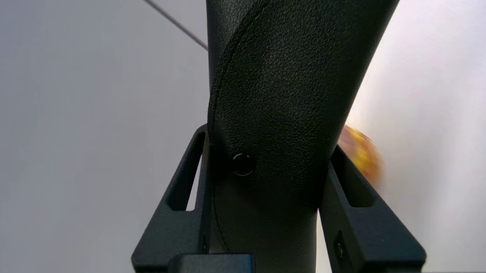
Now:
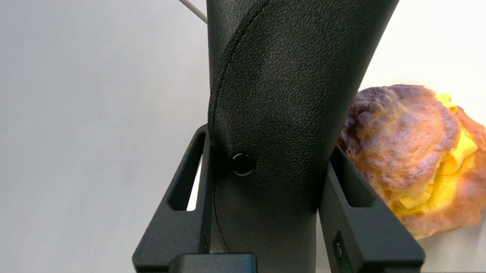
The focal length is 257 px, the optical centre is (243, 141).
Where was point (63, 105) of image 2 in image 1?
[130, 120]
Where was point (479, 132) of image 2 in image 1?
[371, 152]
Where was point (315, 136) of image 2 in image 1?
on the gripper
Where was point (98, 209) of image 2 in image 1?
[152, 190]
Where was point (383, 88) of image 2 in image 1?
hidden
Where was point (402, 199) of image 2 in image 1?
hidden
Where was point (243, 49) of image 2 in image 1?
on the gripper
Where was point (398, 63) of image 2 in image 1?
hidden
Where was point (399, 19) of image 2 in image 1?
hidden
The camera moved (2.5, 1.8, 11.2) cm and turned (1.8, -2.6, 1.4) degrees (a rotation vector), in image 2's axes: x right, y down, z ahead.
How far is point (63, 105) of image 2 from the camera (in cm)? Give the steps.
In image 1: (130, 120)
Lens distortion: small
Without the rotation = (130, 120) rotated by (-1.8, 2.6, -1.4) degrees = (143, 131)
Parallax in x = 143 - 63 = 80 px
Pixels from centre = 143 - 243 = -100 px
Depth = (focal length * move right - pixels from centre * move ahead) / parallax = (257 * 2.5 - (-100) * 11.2) / 80 = (642.5 - (-1120)) / 80 = 1762.5 / 80 = 22.0 cm
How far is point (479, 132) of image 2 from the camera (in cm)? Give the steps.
In image 1: (371, 152)
Lens distortion: small
Without the rotation = (371, 152) rotated by (-1.8, 2.6, -1.4) degrees = (386, 157)
Parallax in x = 386 - 479 = -93 px
Pixels from centre = 386 - 243 = 143 px
Depth = (focal length * move right - pixels from centre * move ahead) / parallax = (257 * 2.5 - 143 * 11.2) / (-93) = (642.5 - 1601.6) / (-93) = -959.1 / (-93) = 10.3 cm
